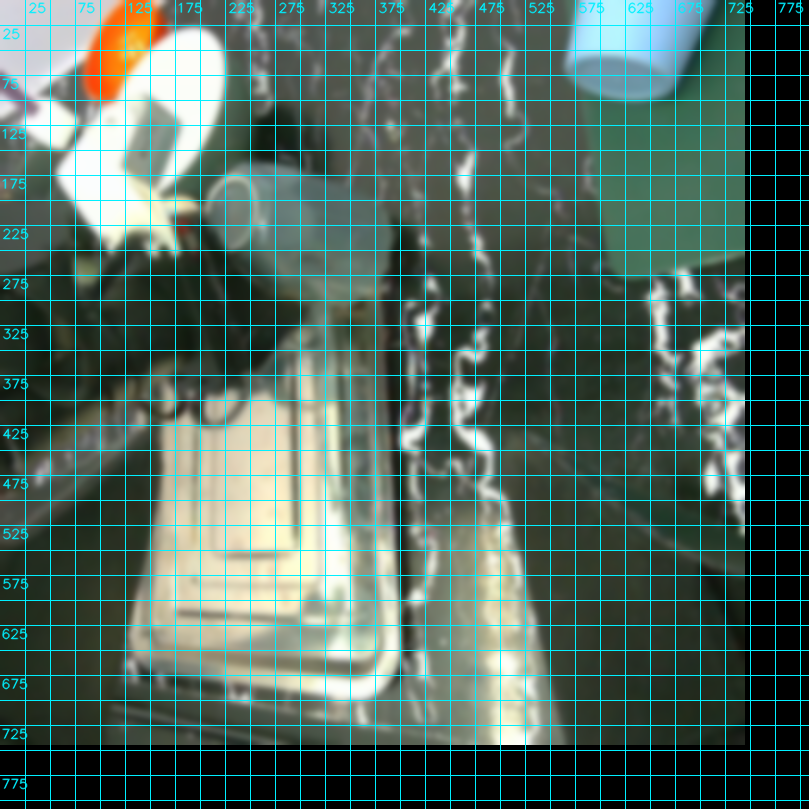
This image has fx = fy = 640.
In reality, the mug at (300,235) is 77 mm wide.
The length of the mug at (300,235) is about 121 mm.
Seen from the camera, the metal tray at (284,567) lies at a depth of 456 mm.
